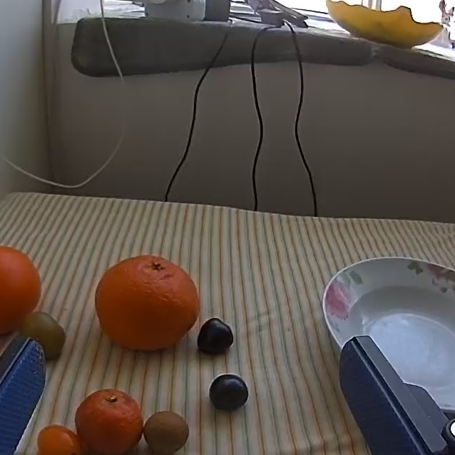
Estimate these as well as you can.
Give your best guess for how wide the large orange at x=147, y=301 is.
7.2 cm
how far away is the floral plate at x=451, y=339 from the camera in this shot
31.0 cm
